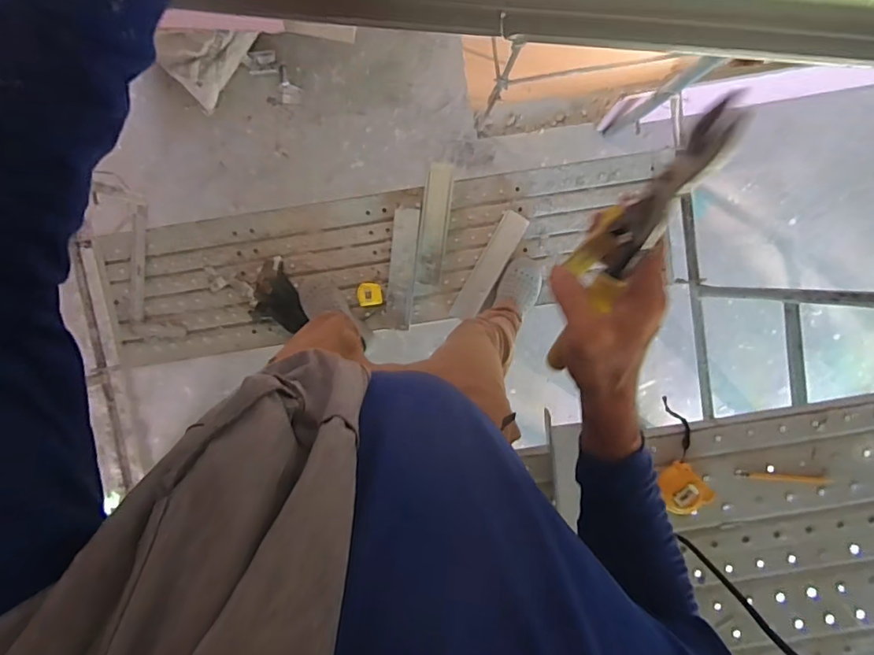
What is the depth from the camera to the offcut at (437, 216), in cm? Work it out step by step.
Opposite edges: (441, 162), (426, 283)
Physical size across the line of sight ≈ 37.3 cm
Apparent size = sqrt((441 - 426)^2 + (283 - 162)^2) = 122 px
Focal length ≈ 500 px
Depth = focal length * physical size / apparent size = 500 * 37.3 / 122 = 152.9 cm
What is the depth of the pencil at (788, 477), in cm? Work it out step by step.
Opposite edges: (735, 473), (830, 481)
Physical size across the line of sight ≈ 14.8 cm
Apparent size = sqrt((830 - 735)^2 + (481 - 473)^2) = 95 px
Depth = focal length * physical size / apparent size = 500 * 14.8 / 95 = 77.9 cm
